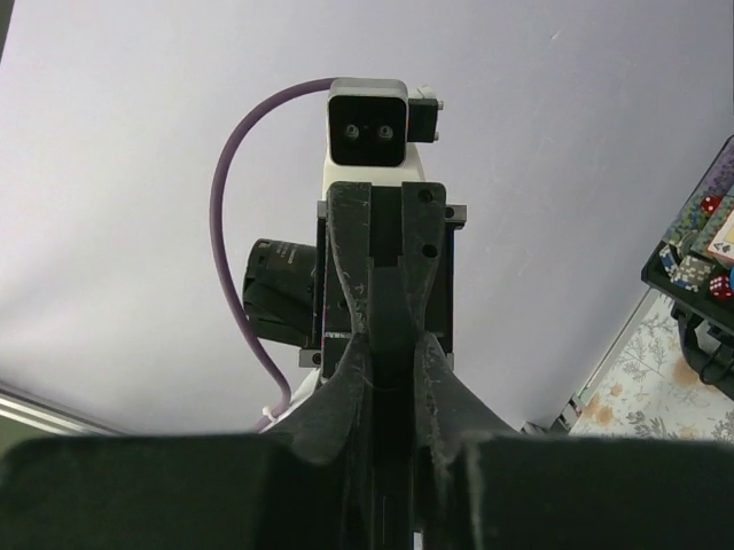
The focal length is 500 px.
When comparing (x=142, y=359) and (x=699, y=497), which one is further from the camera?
(x=142, y=359)

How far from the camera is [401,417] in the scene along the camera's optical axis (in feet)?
0.406

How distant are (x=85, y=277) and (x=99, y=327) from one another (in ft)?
0.260

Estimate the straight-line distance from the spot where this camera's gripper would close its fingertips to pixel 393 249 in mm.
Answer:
106

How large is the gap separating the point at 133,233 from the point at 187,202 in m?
0.094

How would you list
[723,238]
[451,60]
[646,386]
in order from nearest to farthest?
[723,238], [646,386], [451,60]

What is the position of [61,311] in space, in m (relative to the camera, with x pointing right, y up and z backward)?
(-0.461, -0.055, -0.774)

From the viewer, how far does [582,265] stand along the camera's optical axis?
743 mm

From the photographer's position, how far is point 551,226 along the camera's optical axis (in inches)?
28.58

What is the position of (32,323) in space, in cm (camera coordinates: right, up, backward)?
(-50.8, -7.4, -78.1)

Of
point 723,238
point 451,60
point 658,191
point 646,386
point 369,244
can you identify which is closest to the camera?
point 369,244

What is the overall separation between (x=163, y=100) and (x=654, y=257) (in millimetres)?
678

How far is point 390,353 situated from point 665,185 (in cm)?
73.8

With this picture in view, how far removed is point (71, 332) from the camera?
78.4cm

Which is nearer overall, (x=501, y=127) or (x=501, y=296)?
(x=501, y=127)

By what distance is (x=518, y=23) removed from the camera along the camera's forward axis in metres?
0.648

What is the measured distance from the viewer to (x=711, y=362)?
19.31 inches

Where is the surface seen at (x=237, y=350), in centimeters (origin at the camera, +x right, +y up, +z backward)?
(-20.1, -11.8, -79.1)

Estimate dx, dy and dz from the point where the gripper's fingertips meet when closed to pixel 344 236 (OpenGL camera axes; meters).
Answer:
(-0.019, 0.038, -0.083)

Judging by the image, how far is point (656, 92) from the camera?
2.193ft

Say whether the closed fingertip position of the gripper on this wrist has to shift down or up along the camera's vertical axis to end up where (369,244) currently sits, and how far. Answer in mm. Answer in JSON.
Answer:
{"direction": "up", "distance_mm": 35}

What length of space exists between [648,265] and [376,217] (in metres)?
0.504

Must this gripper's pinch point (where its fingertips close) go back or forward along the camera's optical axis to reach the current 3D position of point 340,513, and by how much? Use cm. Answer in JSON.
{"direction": "back", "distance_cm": 8.8}

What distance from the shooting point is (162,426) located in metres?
0.832

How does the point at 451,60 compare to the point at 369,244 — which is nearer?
the point at 369,244

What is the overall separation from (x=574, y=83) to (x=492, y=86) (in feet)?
0.373

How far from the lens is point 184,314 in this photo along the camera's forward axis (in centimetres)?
77.4
